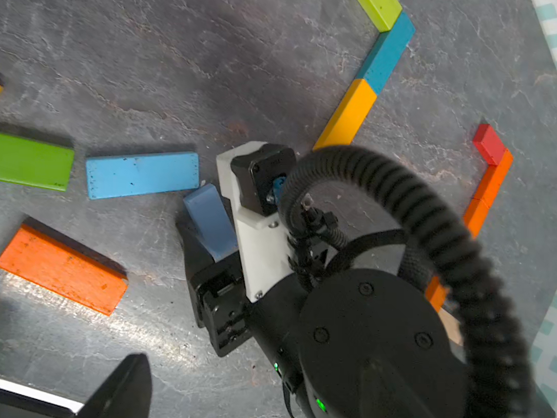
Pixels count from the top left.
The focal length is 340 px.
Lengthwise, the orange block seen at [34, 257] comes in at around 9 cm.
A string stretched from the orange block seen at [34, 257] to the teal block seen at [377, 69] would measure 36 cm.
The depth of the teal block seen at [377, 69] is 37 cm.
